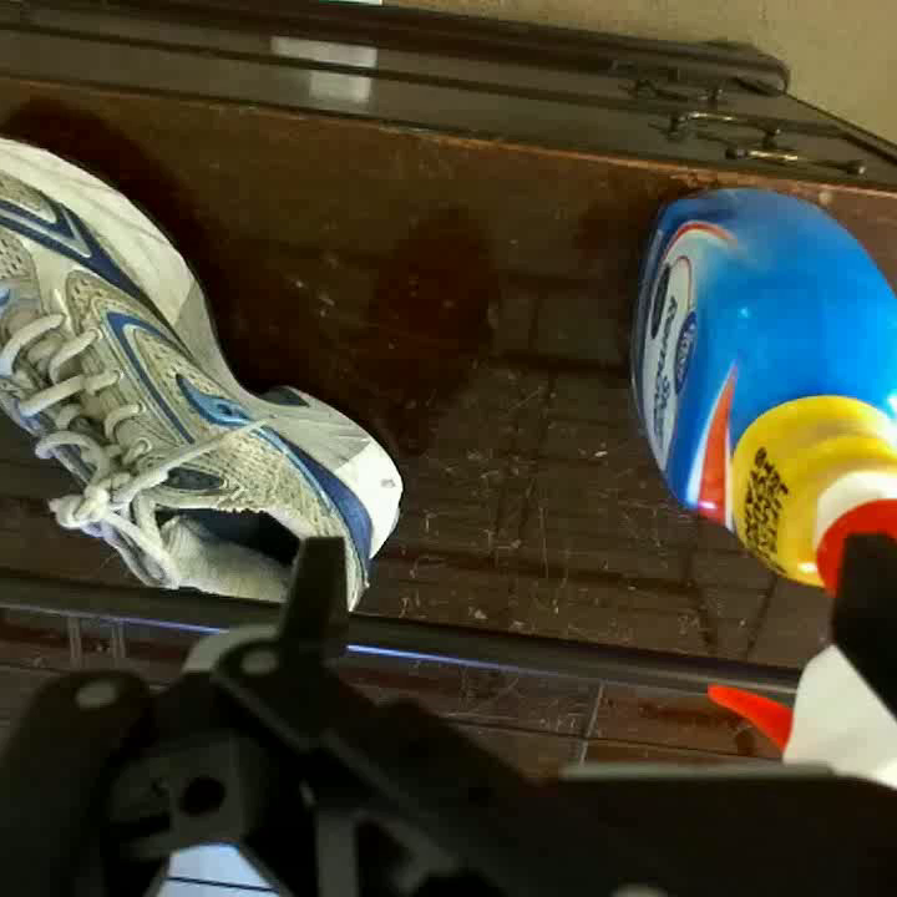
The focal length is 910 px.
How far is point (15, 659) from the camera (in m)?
0.574
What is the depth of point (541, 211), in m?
0.407
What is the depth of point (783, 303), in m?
0.302
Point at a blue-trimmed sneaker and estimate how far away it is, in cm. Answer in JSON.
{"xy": [45, 284], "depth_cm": 35.8}
